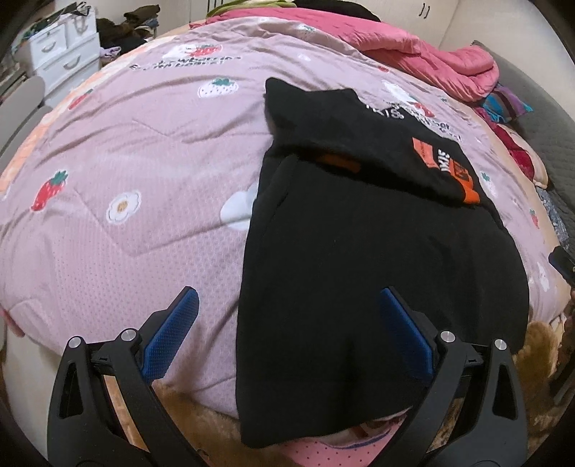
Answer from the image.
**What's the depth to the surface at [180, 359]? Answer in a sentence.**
It's 11.7 cm away.

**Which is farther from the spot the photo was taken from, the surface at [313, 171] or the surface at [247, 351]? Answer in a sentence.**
The surface at [313, 171] is the more distant one.

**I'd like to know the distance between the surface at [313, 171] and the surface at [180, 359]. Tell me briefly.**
About 19.4 cm apart.

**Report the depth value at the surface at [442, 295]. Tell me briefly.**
Around 16.1 cm.

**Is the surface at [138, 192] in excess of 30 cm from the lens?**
Nope.

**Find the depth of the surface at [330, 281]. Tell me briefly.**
Estimated at 15.0 cm.

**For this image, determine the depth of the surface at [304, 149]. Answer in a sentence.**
The depth is 21.0 cm.

